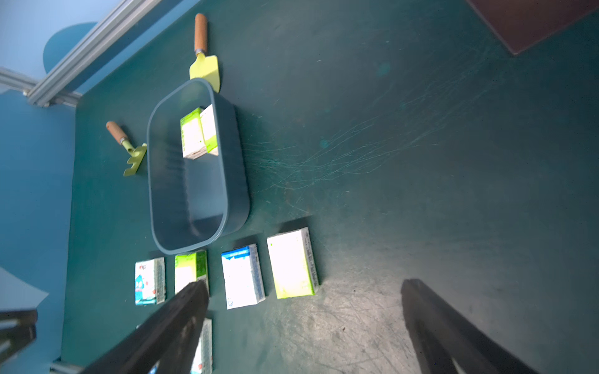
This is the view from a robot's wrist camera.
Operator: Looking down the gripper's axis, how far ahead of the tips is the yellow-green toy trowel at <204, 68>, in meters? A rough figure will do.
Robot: About 0.39 m.
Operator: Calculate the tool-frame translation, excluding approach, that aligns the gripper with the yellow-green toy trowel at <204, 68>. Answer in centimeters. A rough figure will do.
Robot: 19 cm left; 8 cm up.
